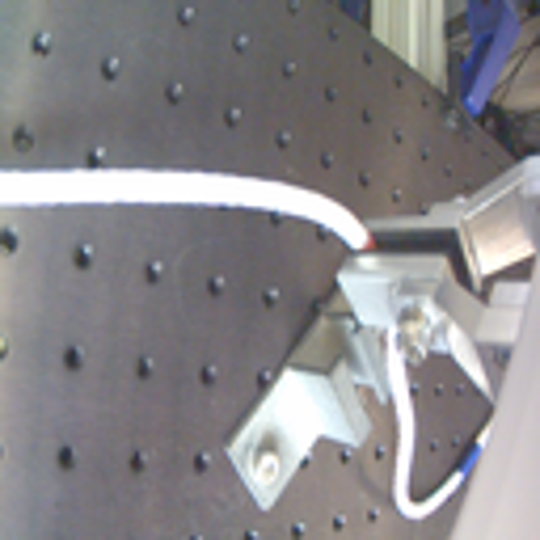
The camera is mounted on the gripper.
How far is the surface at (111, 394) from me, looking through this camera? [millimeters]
about 142 millimeters
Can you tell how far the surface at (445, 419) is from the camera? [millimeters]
about 251 millimeters
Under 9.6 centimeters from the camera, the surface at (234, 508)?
no
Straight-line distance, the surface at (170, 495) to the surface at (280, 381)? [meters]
about 0.054 meters
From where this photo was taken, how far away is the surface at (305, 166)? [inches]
about 7.6 inches
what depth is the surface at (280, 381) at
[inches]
about 7.0 inches
